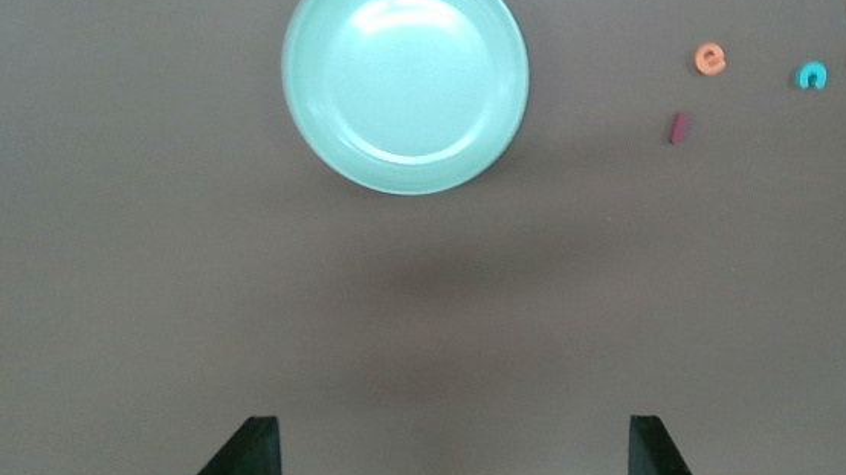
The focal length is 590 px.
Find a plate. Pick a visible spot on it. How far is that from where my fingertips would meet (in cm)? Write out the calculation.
Where the fingertips would meet: at (456, 429), depth ≈ 16.4 cm
Plate: at (405, 64), depth ≈ 50.0 cm
Ahead = object depth − fingertip depth = 50.0 − 16.4 = 33.6 cm
Right of the fingertips ≈ -6.4 cm
Down from the fingertips ≈ -18.1 cm
Total distance = √(ahead² + right² + down²) = √(33.6² + (-6.4)² + (-18.1)²) = 38.7 cm
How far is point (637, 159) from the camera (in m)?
0.539
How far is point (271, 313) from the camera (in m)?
0.560
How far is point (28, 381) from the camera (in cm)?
56.5
